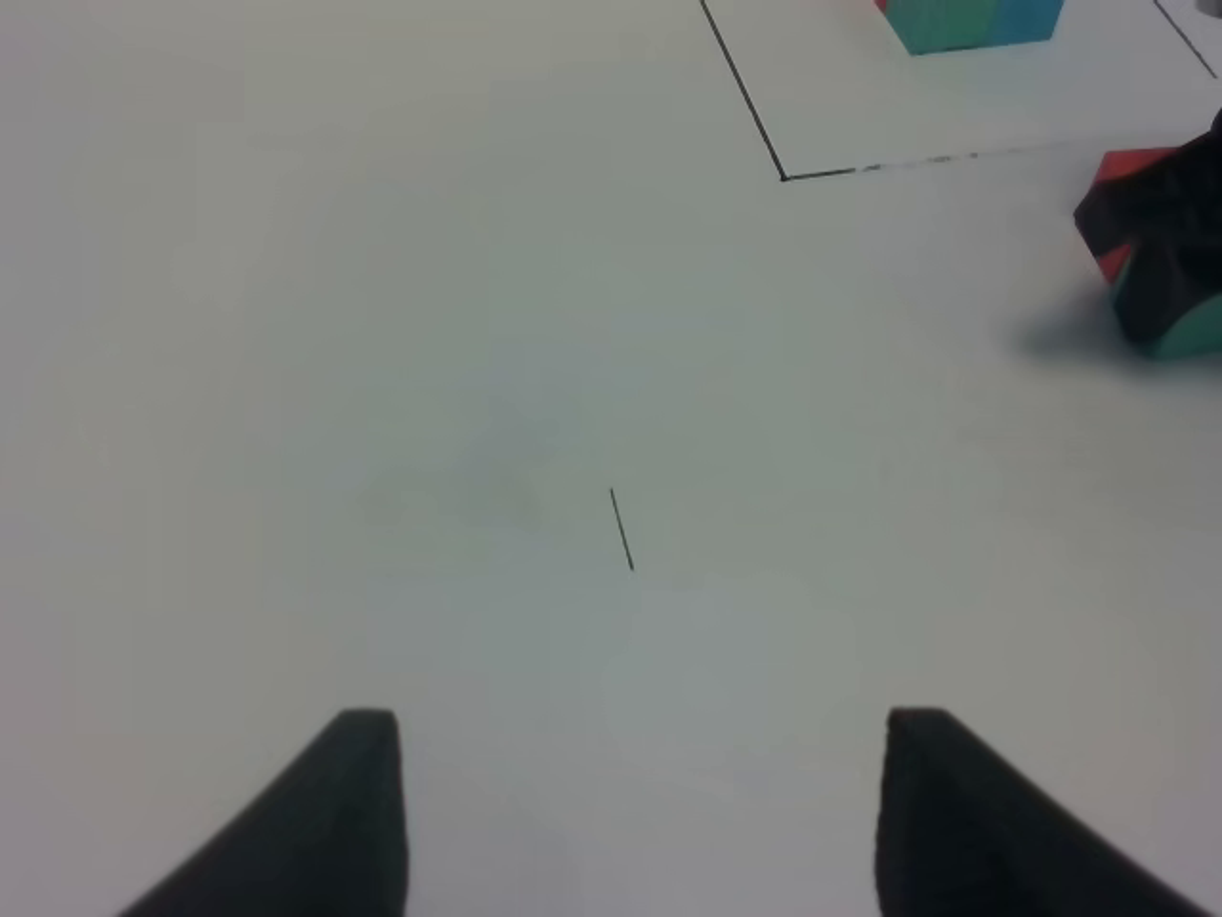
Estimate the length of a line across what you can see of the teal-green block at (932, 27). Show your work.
Physical size ≈ 4.8 cm
Edge pixels: (894, 27), (991, 27)
Size in pixels = 991 − 894 = 97 px
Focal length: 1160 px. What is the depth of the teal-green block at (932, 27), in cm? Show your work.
Distance from the camera = focal length × physical size ÷ size in pixels = 1160 × 4.8 ÷ 97 = 57.4 cm
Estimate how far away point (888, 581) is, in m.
0.407
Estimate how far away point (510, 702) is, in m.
0.378
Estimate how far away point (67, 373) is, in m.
0.461
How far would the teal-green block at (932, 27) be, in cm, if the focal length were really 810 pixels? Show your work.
Distance from the camera = focal length × physical size ÷ size in pixels = 810 × 4.8 ÷ 97 = 40.1 cm
